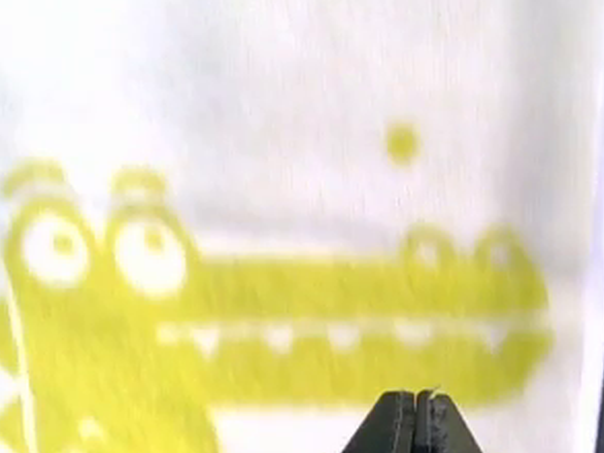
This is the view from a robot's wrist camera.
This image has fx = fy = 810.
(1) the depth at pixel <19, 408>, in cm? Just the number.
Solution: 29.1
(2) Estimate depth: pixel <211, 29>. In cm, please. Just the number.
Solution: 23.6
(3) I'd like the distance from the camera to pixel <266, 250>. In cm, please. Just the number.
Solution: 24.4
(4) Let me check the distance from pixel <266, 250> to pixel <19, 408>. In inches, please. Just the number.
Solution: 4.5
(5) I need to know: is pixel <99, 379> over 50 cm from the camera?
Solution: No
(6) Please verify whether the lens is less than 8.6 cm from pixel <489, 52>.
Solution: No
